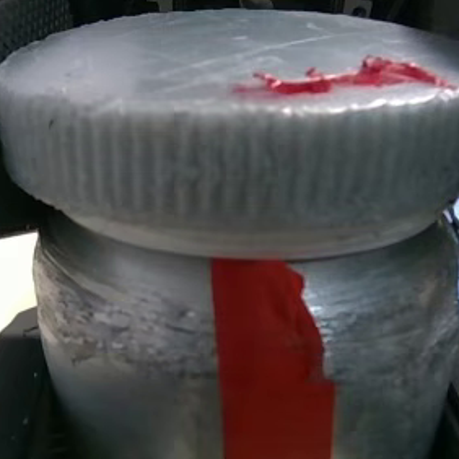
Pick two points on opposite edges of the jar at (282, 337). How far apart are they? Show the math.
Real span ≈ 4.3 cm
Edge pixels: (41, 337), (458, 337)
Span in the image = 458 - 41 = 417 px
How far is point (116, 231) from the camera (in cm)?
5.6
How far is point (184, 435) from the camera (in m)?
0.061
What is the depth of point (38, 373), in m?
0.071
